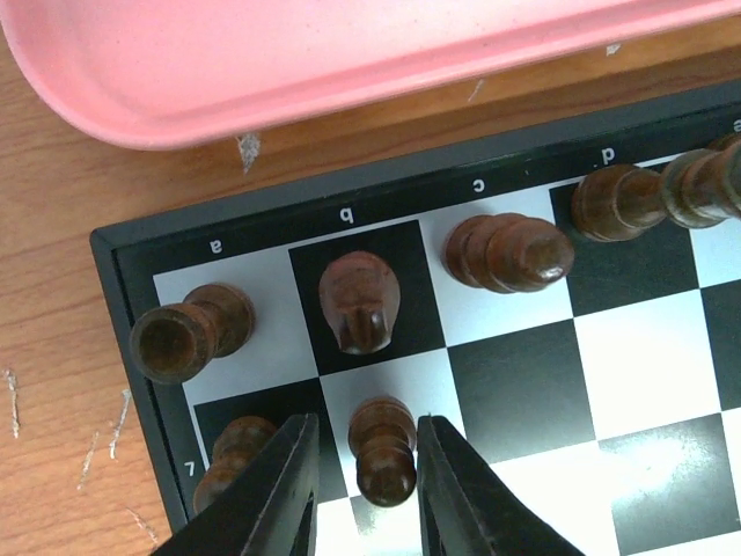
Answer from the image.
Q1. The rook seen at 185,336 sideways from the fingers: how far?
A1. I'd say 3.1 centimeters to the left.

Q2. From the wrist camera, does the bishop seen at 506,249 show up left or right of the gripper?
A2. Right, I think.

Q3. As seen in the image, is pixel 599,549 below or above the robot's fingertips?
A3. In the image, pixel 599,549 is below the robot's fingertips.

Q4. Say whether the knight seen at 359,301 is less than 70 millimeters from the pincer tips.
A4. Yes

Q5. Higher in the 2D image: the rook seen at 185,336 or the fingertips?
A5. In the 2D image, the rook seen at 185,336 appears higher than the fingertips.

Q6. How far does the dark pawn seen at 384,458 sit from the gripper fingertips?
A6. Approximately 0.9 centimeters.

